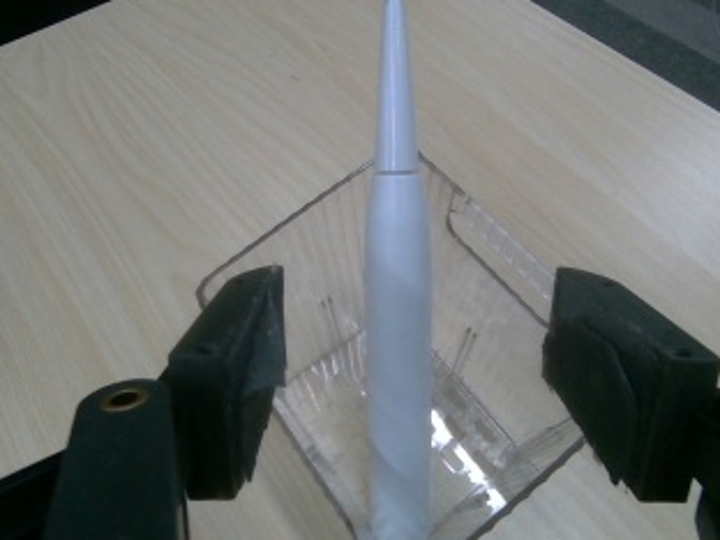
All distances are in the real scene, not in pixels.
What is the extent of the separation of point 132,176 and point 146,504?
31.5 centimetres

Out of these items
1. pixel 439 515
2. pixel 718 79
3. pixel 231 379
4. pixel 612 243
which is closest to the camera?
pixel 231 379

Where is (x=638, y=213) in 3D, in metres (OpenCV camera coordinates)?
(0.168, -0.034, 0.298)

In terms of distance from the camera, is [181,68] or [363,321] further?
[181,68]

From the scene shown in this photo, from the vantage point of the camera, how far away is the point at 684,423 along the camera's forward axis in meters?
0.07

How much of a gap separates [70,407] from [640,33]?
1.57 m

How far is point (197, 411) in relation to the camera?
0.07 meters

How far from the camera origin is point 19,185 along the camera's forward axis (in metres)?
0.33

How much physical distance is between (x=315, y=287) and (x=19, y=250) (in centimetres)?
20.8

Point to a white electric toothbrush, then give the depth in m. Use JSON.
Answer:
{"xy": [398, 312], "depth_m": 0.160}

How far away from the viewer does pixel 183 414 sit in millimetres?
69

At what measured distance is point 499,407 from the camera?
232mm

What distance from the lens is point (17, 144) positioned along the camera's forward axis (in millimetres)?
346

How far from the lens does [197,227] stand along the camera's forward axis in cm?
30.5

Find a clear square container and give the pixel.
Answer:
(483, 268)

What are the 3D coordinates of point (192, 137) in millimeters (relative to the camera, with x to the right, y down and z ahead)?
(-114, -90, 343)

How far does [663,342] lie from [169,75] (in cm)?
39.1

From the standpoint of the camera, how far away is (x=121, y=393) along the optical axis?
0.07 metres

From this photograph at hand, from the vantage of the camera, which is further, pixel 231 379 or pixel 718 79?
pixel 718 79
